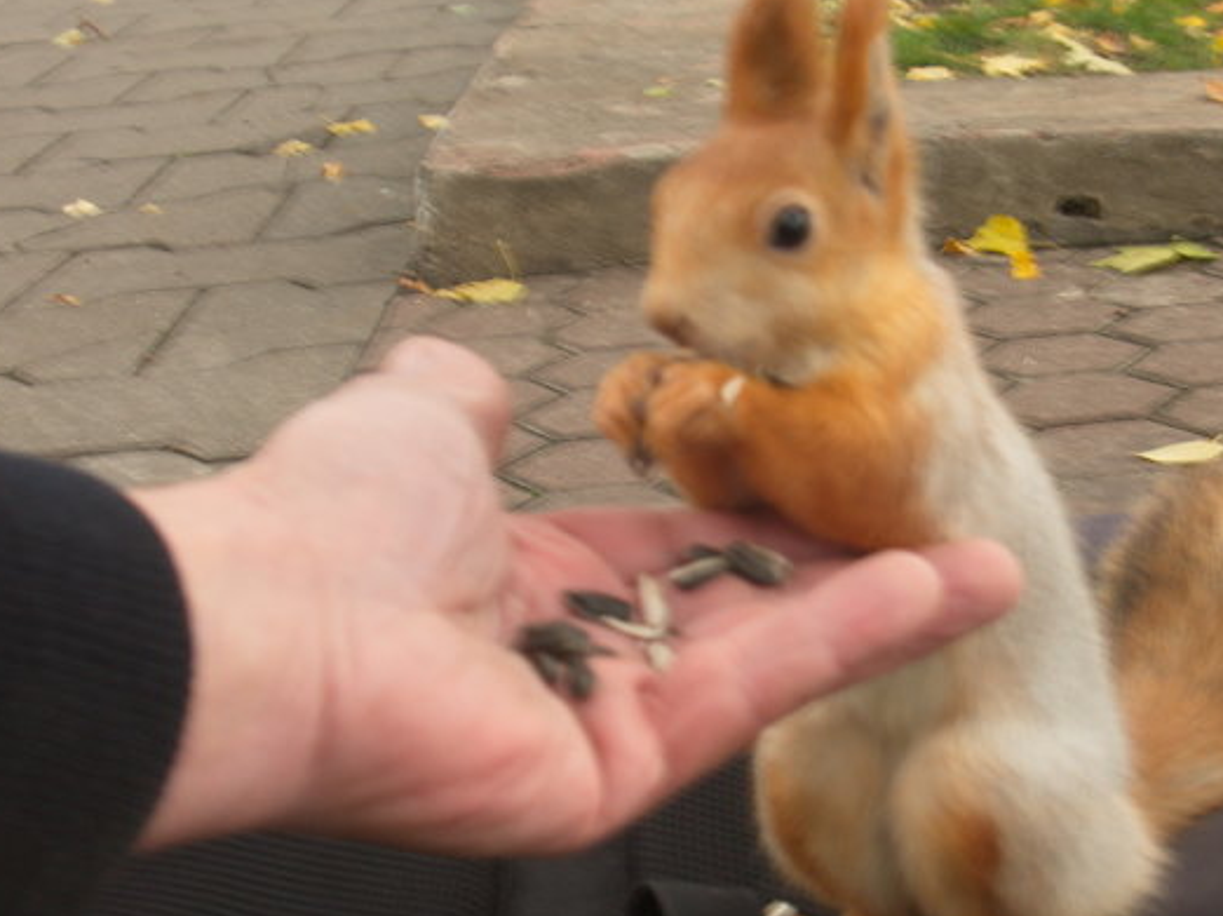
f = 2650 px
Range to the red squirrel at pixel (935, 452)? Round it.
62 centimeters.
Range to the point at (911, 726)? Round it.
66 centimeters.
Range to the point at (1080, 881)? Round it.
62 centimeters.
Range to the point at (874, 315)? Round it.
61 centimeters.
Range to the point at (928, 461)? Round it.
62 centimeters.
